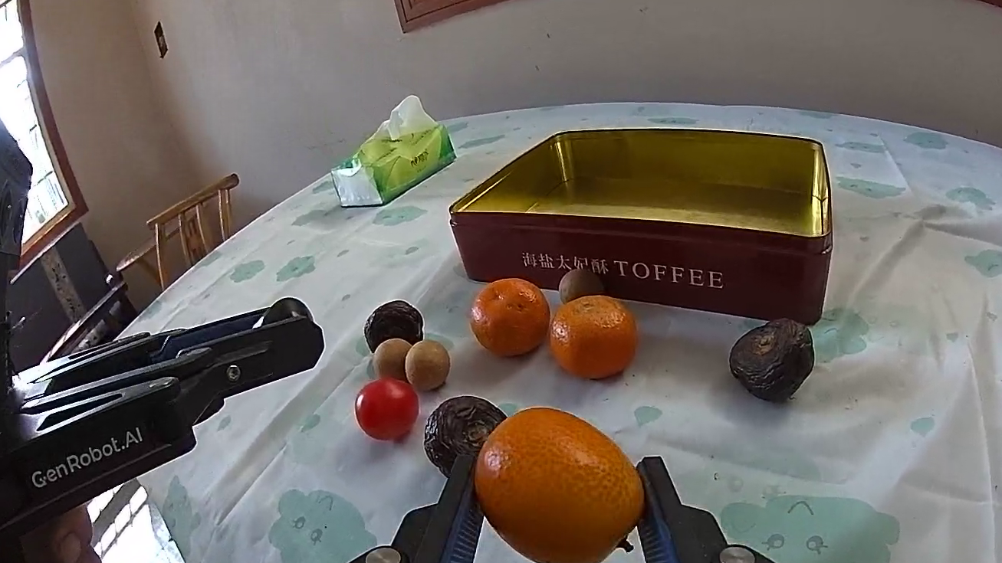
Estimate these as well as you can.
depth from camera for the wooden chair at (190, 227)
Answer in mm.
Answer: 1075mm.
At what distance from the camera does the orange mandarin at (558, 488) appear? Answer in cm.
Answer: 9.5cm.
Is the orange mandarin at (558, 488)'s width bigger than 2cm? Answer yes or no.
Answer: Yes.
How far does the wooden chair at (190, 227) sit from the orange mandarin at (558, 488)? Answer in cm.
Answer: 154.1cm.
